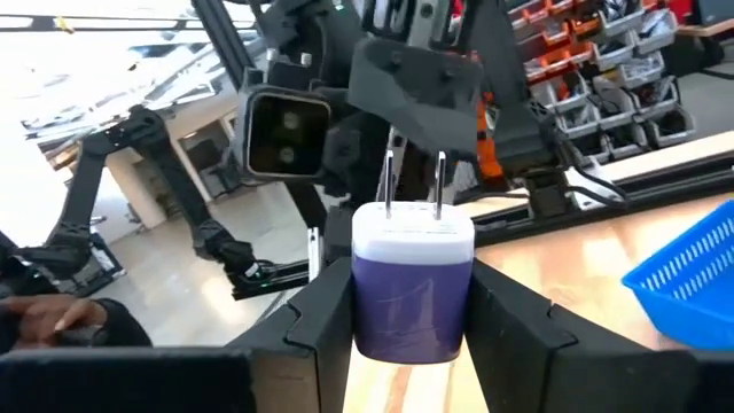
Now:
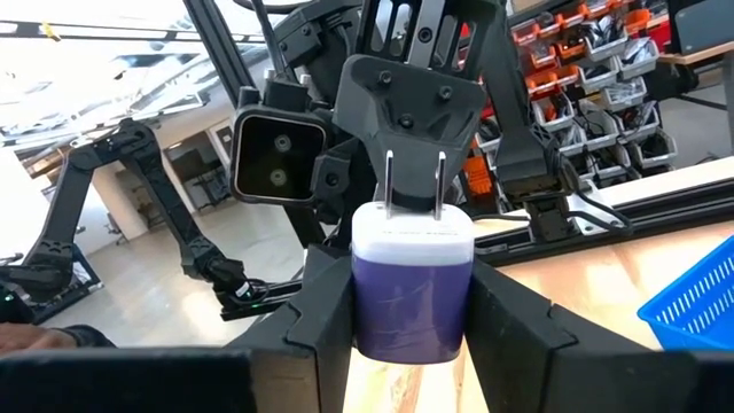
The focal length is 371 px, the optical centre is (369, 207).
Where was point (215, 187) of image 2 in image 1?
[229, 176]
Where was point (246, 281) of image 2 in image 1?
[255, 262]
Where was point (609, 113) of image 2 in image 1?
[625, 90]
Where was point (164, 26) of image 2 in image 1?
[174, 16]
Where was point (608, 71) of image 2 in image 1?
[623, 46]
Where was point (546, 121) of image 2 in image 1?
[558, 100]
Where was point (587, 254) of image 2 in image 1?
[585, 228]
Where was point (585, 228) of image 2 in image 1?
[583, 203]
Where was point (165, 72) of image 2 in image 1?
[177, 62]
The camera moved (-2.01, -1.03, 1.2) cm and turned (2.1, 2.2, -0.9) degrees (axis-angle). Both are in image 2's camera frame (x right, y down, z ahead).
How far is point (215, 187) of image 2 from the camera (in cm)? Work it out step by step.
Same point in image 1: (229, 176)
Lens distortion: small
Corrected for the turn = (229, 176) rotated by (-2.1, -2.2, 0.9) degrees = (213, 187)
Shift in x = 213 − 215 = -2 px, too small to triangulate
Depth ≈ 481.7 cm
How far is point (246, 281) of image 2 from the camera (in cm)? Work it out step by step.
Same point in image 1: (255, 262)
Lens distortion: small
Corrected for the turn = (255, 262) rotated by (-2.1, -2.2, 0.9) degrees = (237, 275)
Shift in x = 237 − 246 = -9 px, too small to triangulate
Depth ≈ 72.8 cm
